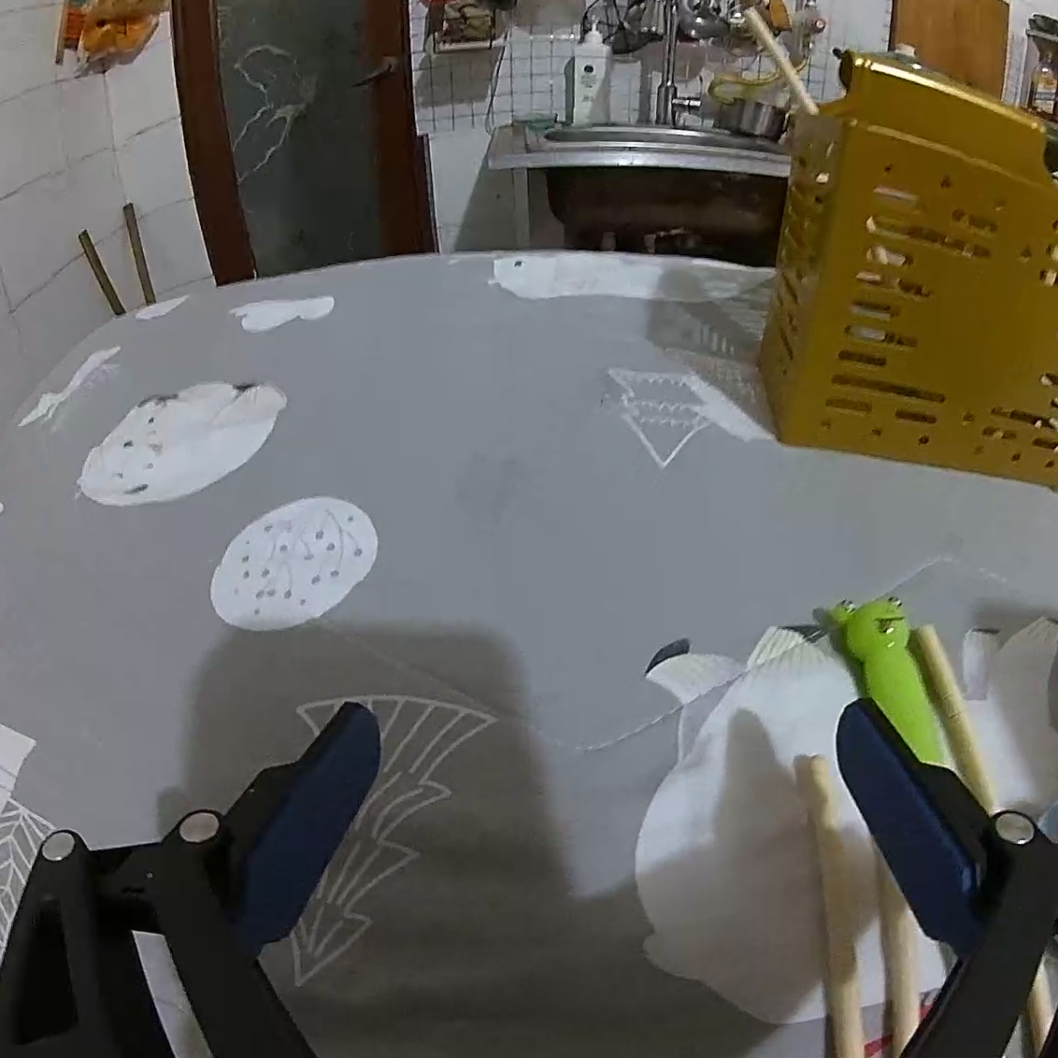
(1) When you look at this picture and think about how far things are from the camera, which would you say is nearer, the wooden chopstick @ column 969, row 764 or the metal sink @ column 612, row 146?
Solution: The wooden chopstick.
